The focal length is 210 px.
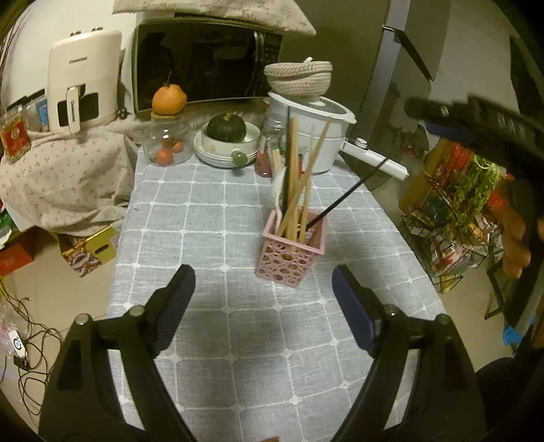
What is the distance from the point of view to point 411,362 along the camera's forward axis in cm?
20.4

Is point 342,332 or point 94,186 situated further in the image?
point 94,186

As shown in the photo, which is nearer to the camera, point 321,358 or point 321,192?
point 321,358

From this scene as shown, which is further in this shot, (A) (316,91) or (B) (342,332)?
(A) (316,91)

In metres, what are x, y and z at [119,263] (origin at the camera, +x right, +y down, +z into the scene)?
(-0.229, 0.079, 0.268)

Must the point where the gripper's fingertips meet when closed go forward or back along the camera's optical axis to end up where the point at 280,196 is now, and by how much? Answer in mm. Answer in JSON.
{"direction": "forward", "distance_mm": 145}

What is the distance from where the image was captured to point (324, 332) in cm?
25.2

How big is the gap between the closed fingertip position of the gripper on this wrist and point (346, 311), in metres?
0.060

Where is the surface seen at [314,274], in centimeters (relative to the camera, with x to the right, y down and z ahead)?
(8.4, 9.9, 32.4)

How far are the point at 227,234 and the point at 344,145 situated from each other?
380 mm

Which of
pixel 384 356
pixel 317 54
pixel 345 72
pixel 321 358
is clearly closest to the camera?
pixel 384 356

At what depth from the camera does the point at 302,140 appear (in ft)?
1.496

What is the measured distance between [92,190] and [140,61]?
1.197ft

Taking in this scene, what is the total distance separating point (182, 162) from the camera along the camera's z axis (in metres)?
0.477

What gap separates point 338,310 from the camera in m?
0.279

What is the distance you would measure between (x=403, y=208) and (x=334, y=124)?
3.215ft

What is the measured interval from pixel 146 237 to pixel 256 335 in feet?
0.770

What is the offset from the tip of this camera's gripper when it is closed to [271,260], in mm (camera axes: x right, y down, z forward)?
(11, 27, 142)

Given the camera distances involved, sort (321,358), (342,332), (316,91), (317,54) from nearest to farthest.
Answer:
(321,358) → (342,332) → (316,91) → (317,54)

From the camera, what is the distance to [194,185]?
16.82 inches

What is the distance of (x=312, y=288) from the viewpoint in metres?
0.303

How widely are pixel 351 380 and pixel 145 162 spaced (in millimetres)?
607

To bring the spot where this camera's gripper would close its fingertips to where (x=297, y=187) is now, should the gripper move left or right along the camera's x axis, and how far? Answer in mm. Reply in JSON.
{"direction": "right", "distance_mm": 45}

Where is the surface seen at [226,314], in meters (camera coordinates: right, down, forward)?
(-0.049, 0.135, 0.254)

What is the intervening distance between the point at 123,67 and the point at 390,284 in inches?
32.74

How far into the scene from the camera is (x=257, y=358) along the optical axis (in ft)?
0.705

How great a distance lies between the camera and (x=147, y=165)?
1.481ft
